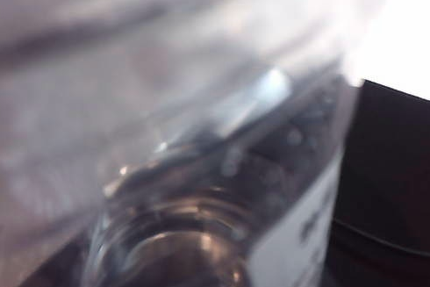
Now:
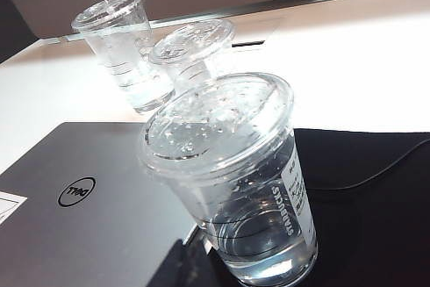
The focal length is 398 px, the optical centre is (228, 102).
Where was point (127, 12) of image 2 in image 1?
out of view
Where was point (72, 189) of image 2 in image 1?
out of view
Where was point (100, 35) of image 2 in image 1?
out of view
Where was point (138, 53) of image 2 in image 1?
out of view
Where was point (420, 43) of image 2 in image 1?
out of view
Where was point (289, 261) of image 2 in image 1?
out of view
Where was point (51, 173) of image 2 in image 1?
out of view
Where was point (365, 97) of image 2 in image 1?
out of view
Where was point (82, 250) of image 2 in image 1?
out of view
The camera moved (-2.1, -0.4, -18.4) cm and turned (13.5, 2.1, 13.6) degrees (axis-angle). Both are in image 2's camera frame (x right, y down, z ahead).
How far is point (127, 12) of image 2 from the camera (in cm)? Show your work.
Match in image 1: out of view, so can't triangulate
Depth by eye ≈ 47.4 cm
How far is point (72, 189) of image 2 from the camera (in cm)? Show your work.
Match in image 1: out of view, so can't triangulate
Depth by eye ≈ 41.5 cm
